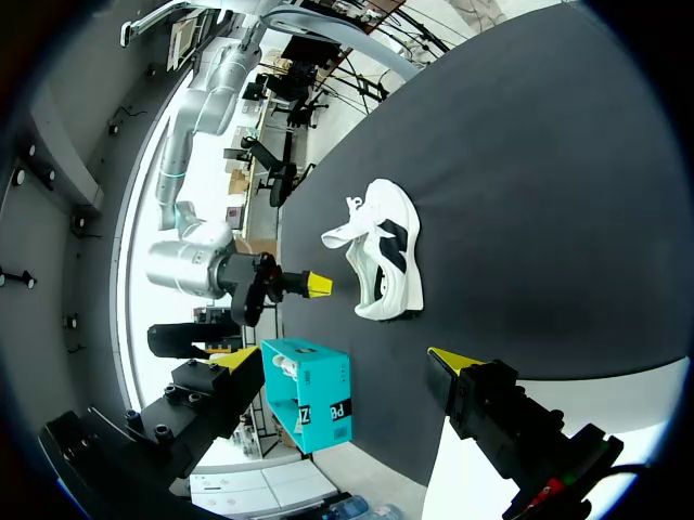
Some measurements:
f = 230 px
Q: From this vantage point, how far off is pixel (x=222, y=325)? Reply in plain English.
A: Around 2223 millimeters.
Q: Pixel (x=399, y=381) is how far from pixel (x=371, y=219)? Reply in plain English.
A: Somewhere around 338 millimeters.
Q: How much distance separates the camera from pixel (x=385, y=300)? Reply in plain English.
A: It's roughly 383 millimeters from the lens.
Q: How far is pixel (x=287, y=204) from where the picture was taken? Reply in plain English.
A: Close to 1133 millimeters.
